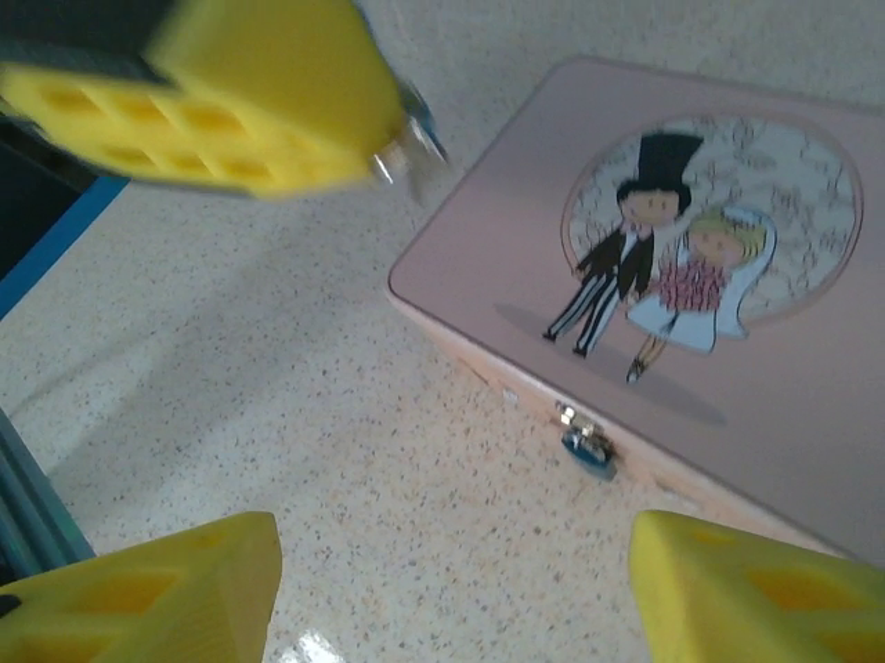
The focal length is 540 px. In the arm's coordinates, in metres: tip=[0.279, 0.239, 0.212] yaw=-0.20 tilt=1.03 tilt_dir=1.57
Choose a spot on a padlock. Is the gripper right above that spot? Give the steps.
Padlock: at (589, 450)
Where the gripper would land: (585, 610)
Gap right in the image ≈ 0.015 m
Gap up in the image ≈ 0.060 m
Image right, in the arm's axes = (cos(yaw), sin(yaw)) = (cos(-0.20), sin(-0.20)) = (0.980, -0.199)
Image up, in the arm's axes = (-sin(yaw), cos(yaw)) = (0.199, 0.980)
Move = gap right · image right + gap up · image up = 0.015 · (0.980, -0.199) + 0.060 · (0.199, 0.980) = (0.027, 0.056) m
Target = tip + move = (0.279, 0.239) + (0.027, 0.056) = (0.306, 0.295) m
Length of the move = √(0.027² + 0.056²) = 0.062 m
Lined up (within 0.02 m)? 0.062 ≥ 0.02, so no
